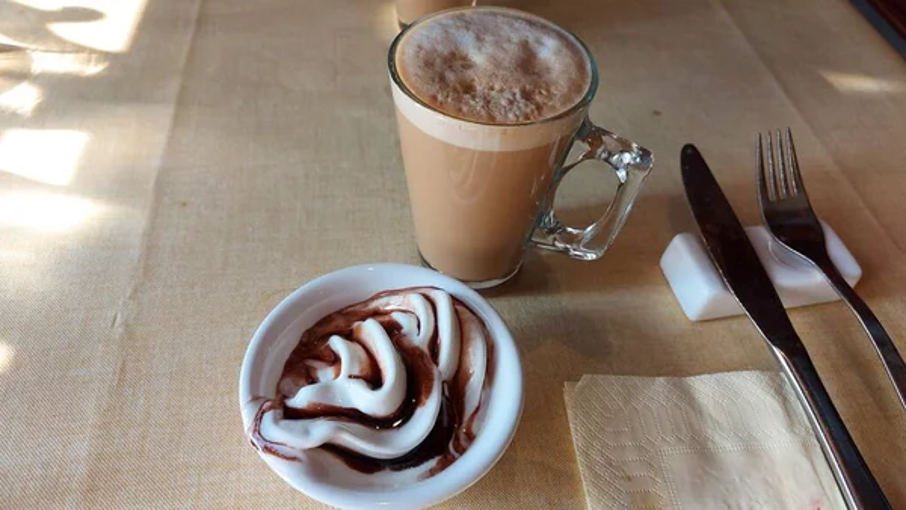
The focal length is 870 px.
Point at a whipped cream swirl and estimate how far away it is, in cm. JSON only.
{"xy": [382, 385], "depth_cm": 30.9}
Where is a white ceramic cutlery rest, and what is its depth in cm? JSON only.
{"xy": [773, 260], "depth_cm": 38.7}
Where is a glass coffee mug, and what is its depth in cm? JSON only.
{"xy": [503, 171], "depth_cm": 35.1}
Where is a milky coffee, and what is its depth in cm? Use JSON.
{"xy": [485, 132], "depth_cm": 33.1}
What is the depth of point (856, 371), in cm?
37.3
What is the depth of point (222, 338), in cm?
36.4
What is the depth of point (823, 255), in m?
0.39
